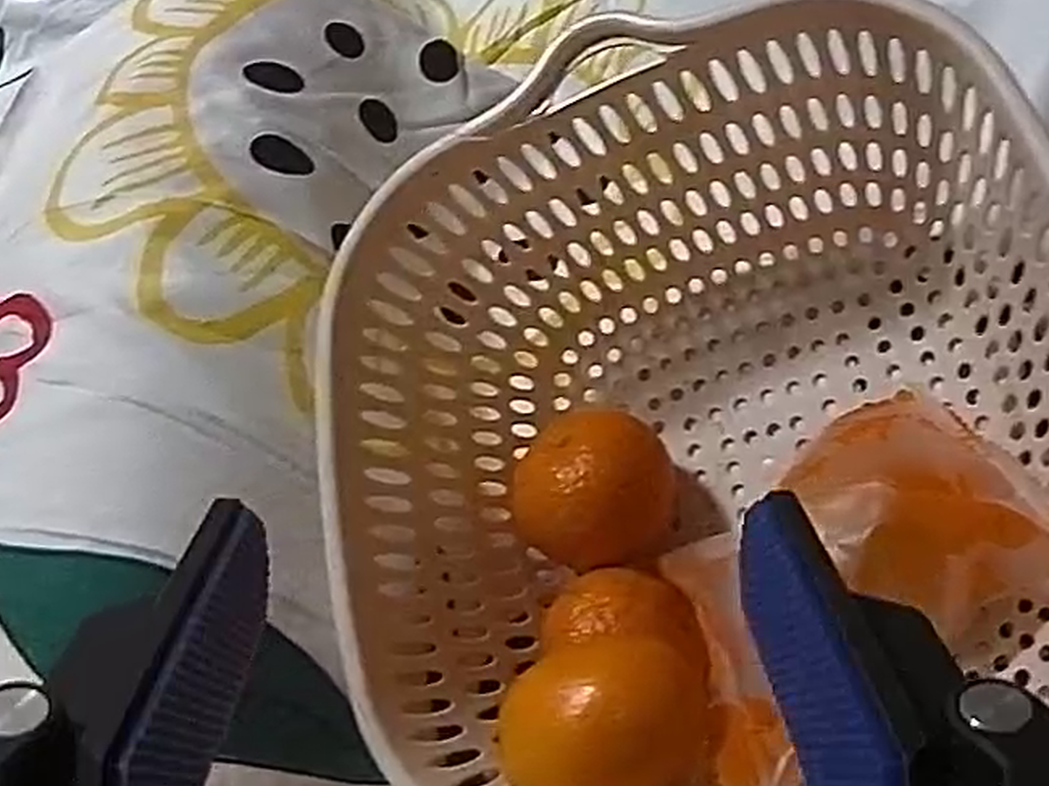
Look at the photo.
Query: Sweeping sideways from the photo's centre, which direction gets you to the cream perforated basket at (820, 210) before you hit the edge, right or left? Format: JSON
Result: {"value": "right"}
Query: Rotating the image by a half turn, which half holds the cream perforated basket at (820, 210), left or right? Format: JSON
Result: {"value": "left"}
